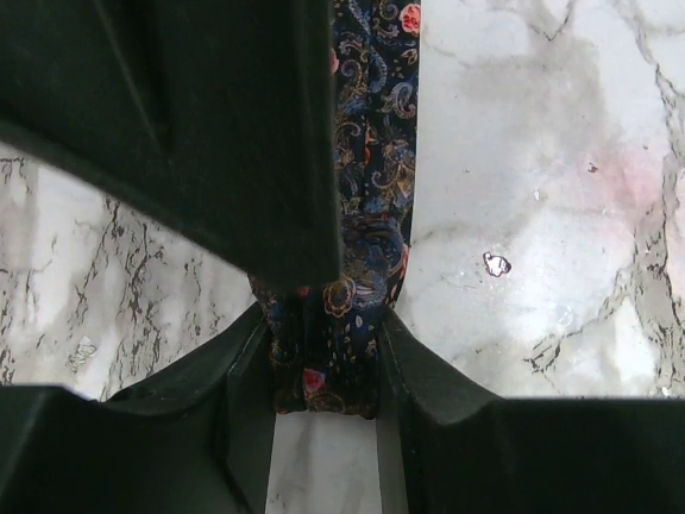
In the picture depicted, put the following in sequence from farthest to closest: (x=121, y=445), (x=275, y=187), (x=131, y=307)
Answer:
(x=131, y=307) > (x=275, y=187) > (x=121, y=445)

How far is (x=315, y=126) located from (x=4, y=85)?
0.038 metres

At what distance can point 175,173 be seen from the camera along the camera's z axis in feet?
0.214

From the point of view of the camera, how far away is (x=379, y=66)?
0.146m

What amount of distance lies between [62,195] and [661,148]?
0.214 meters

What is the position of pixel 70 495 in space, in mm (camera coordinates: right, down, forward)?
(-21, 19, 36)

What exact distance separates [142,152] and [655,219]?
16.6 cm

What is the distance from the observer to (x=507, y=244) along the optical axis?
158 mm

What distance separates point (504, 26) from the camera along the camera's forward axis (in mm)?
173

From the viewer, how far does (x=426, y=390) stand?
0.247ft

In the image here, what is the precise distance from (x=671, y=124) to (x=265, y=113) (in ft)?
0.550

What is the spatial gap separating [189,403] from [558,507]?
5.0 cm

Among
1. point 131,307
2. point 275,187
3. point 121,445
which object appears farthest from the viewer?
point 131,307

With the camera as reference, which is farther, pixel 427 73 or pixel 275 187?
pixel 427 73

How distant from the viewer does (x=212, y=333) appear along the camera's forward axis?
0.155 metres

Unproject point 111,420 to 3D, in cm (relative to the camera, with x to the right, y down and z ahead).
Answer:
(-2.0, 1.4, 4.1)

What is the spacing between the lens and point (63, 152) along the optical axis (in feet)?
0.199

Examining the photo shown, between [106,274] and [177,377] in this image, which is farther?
[106,274]

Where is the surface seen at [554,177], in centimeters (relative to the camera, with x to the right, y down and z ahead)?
(7.5, -2.8, 16.2)

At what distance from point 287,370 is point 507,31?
0.147m

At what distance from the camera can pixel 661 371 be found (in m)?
0.149

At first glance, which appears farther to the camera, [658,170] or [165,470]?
[658,170]

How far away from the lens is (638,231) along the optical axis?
158 mm
